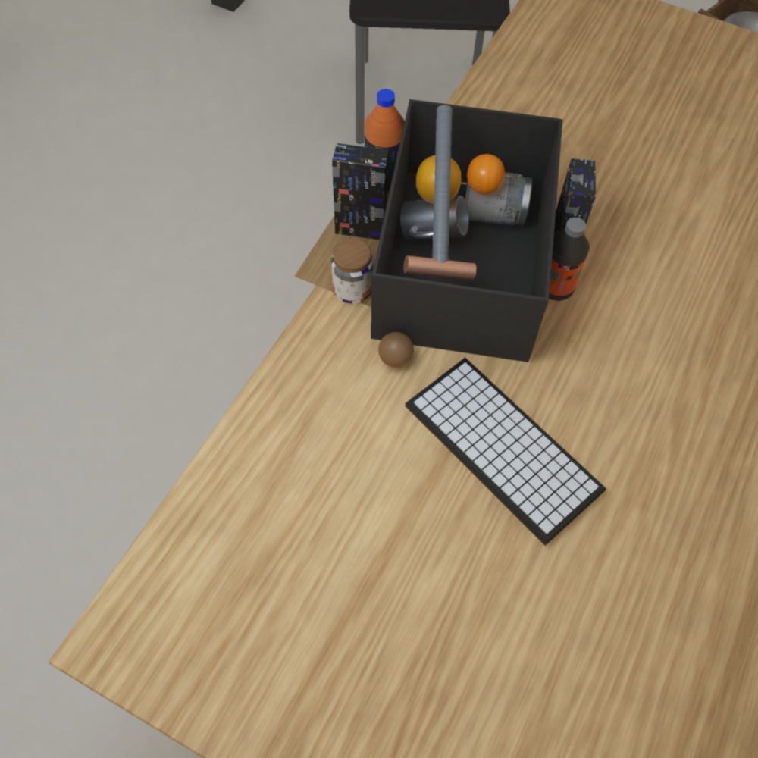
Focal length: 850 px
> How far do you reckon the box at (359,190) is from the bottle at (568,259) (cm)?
36
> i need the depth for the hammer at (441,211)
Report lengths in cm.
133
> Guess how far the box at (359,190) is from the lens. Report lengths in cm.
140
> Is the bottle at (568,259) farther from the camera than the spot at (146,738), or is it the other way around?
spot at (146,738)
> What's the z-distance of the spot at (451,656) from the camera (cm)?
114
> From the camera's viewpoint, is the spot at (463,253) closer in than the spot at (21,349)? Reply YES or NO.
YES.
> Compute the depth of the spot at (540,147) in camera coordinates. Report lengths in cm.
148
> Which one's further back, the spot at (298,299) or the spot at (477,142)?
spot at (298,299)
